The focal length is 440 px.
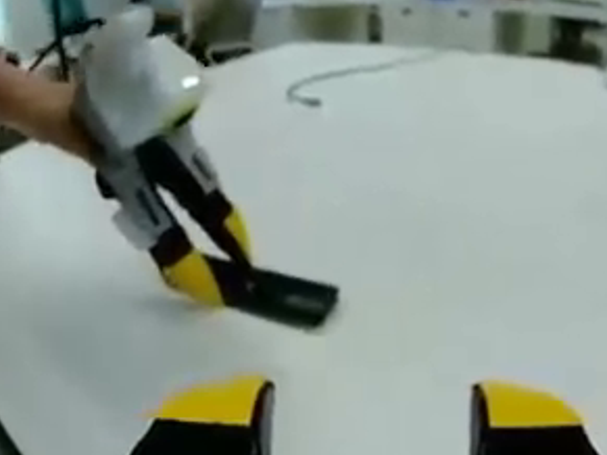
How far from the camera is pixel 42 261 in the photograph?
15.63 inches

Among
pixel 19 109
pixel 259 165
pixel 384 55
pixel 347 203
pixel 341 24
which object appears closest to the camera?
pixel 19 109

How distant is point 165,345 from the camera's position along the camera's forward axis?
298 millimetres

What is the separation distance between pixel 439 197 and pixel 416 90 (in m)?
0.393

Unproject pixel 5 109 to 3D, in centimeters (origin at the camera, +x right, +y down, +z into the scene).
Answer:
(-21.4, -7.3, 25.3)

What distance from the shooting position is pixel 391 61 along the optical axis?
965 millimetres

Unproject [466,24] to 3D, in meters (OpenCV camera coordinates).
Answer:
(0.982, -1.240, 2.365)

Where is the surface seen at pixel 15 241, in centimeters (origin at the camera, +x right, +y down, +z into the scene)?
(-33.5, 2.7, 43.5)

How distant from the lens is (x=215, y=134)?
649 millimetres

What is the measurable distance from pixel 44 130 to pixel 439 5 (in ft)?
8.941

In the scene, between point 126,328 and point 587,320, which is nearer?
point 587,320

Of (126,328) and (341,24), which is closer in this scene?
(126,328)

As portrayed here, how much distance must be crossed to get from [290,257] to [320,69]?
2.232 ft

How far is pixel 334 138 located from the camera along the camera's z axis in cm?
58.6

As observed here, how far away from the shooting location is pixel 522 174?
446 mm

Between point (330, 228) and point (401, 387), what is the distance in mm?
185

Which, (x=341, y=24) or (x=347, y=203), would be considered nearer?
(x=347, y=203)

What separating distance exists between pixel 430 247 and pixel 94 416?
288mm

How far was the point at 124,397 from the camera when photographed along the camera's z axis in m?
0.259

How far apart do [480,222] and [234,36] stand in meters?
2.332

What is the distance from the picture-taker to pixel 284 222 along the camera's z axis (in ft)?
1.380

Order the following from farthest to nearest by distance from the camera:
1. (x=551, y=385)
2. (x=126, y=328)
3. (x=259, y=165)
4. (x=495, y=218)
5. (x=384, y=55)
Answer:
(x=384, y=55) → (x=259, y=165) → (x=495, y=218) → (x=126, y=328) → (x=551, y=385)

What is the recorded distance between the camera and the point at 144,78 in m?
0.237
